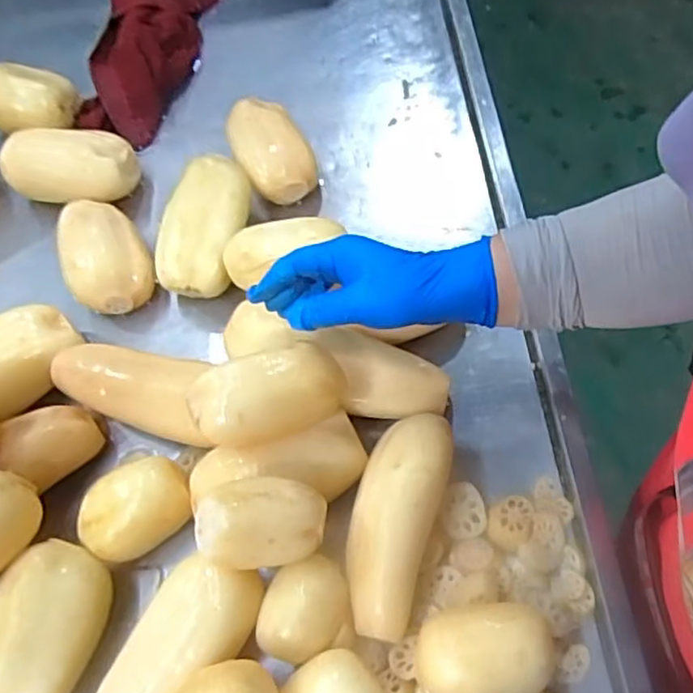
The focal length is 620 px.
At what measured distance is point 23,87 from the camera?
0.740 metres

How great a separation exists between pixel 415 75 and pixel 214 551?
1.865ft

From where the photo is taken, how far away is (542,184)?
1.722 meters

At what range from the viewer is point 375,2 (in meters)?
0.825

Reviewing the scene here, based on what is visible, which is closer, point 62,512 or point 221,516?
point 221,516

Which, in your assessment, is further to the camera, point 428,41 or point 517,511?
point 428,41

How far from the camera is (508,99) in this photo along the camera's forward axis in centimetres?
192.4

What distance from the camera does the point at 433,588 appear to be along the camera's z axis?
0.470m

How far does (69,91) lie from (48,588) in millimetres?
521

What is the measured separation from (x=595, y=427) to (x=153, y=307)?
1119 millimetres

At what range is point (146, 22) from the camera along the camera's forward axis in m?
0.775

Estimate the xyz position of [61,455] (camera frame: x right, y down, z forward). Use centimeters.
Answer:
(-23.2, 9.7, 55.5)

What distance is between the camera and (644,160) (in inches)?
69.15

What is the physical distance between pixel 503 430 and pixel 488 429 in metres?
0.014

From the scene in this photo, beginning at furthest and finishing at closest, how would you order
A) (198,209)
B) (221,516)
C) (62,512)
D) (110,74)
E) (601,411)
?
1. (601,411)
2. (110,74)
3. (198,209)
4. (62,512)
5. (221,516)

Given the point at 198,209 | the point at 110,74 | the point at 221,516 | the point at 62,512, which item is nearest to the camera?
the point at 221,516

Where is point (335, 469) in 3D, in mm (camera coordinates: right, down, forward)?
(-7, 102, 498)

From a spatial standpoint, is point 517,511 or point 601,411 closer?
point 517,511

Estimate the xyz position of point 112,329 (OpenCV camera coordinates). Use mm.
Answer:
(-216, -8, 651)

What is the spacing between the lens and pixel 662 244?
0.390 meters

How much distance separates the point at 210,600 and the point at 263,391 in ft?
0.511

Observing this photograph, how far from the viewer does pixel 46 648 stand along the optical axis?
1.487 ft

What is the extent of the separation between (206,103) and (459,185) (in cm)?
30.2
